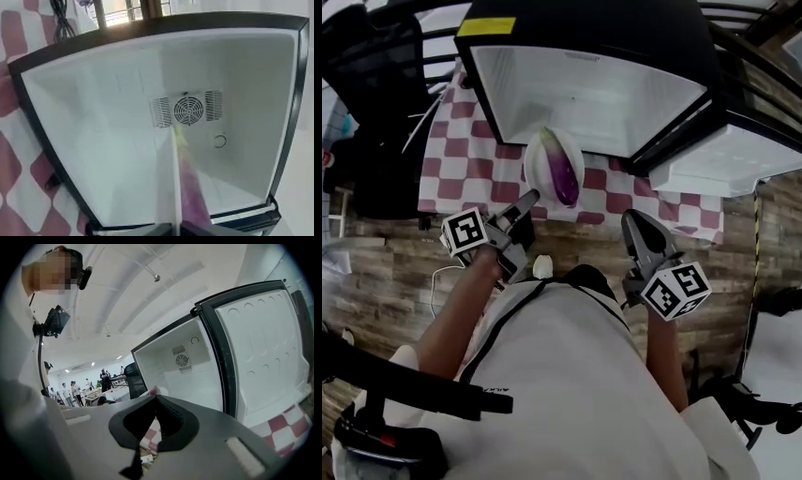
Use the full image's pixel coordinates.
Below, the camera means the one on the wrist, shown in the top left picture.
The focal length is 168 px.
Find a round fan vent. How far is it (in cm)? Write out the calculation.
Location: (186, 106)
Edge pixels: (175, 104), (201, 117)
Size in pixels = √((201 − 175)² + (117 − 104)²) = 29 px
True size ≈ 8.8 cm
Distance = focal length × true size ÷ size in pixels = 168 × 8.8 ÷ 29 = 51.0 cm
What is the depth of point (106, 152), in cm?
50.2
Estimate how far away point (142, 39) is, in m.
0.202
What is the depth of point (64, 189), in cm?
35.1
